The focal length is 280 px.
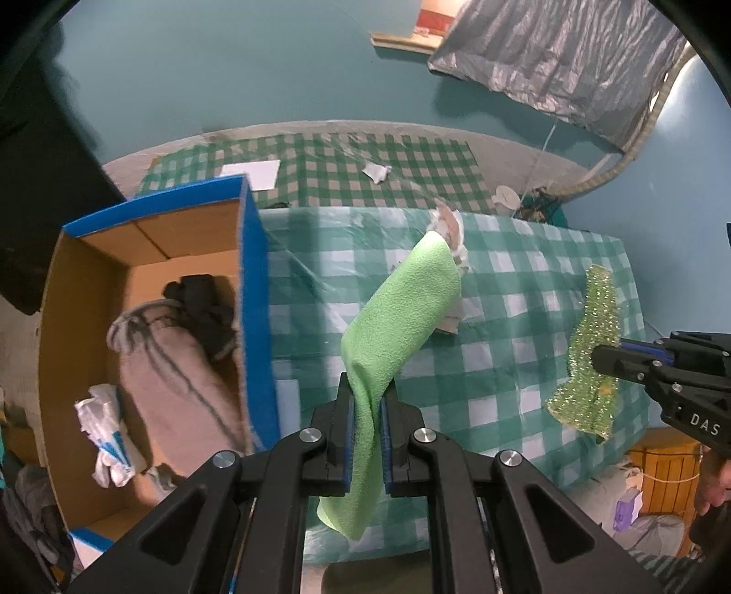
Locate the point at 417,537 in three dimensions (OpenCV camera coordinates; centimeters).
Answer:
(5.5, 23.5, 21.2)

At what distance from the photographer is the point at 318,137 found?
747mm

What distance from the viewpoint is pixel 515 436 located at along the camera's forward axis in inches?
10.10

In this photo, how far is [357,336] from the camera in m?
0.11

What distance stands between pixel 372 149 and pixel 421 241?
788 millimetres

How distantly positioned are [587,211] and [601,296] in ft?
4.44

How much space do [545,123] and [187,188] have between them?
1.13 m

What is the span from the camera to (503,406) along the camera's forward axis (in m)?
0.27

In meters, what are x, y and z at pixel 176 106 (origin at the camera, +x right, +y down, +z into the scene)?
(-0.567, -0.608, 0.535)

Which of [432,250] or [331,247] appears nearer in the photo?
[432,250]

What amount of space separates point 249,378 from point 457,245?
0.22 meters

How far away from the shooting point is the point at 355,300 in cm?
28.0

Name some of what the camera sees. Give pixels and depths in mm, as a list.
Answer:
- light green fleece cloth (402, 311): 114 mm
- beige rolled cloth (178, 389): 178 mm
- green-and-white checked cloth (526, 320): 301 mm
- small crumpled white scrap (377, 172): 740 mm

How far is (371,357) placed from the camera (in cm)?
10.6

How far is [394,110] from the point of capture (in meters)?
0.72

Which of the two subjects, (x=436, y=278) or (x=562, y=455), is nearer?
(x=436, y=278)

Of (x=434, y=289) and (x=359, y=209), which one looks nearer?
(x=434, y=289)

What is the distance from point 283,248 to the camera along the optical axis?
0.938 feet
